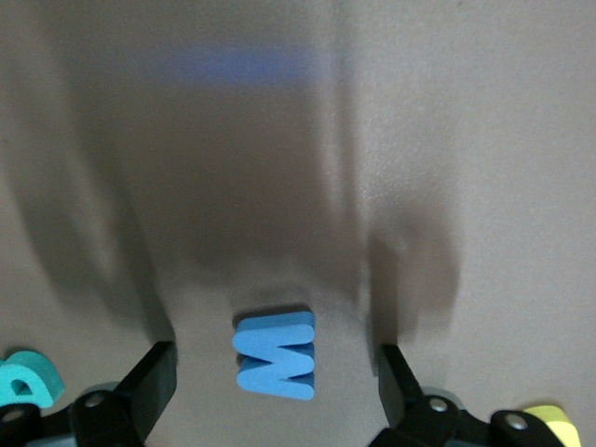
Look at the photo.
Is the hand placed to the left of the teal letter @ (22, 376)?
=> nope
To bring the teal letter @ (22, 376) to the blue letter @ (274, 355), should the robot move it toward the left or the right side of the image?
=> right
